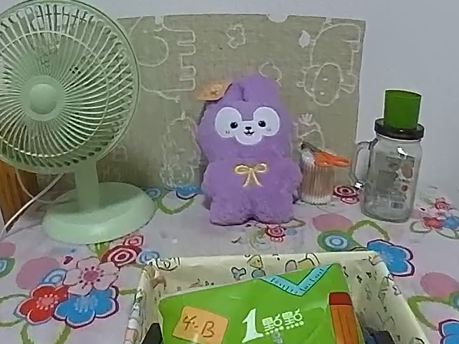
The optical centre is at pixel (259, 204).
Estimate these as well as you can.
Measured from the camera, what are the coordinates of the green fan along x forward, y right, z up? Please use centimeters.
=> (40.1, -23.2, 16.0)
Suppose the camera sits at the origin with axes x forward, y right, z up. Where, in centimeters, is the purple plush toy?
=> (57.8, -1.9, 6.1)
